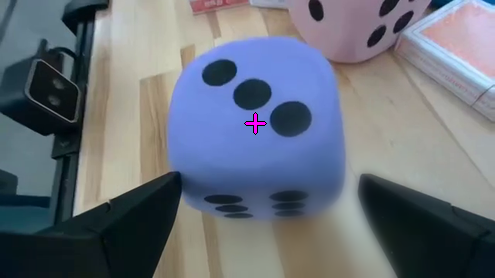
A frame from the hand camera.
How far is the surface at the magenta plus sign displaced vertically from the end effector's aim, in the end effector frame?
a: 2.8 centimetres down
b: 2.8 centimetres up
b
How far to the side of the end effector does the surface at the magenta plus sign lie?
0.8 centimetres left
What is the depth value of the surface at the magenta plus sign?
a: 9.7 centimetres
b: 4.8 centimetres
a
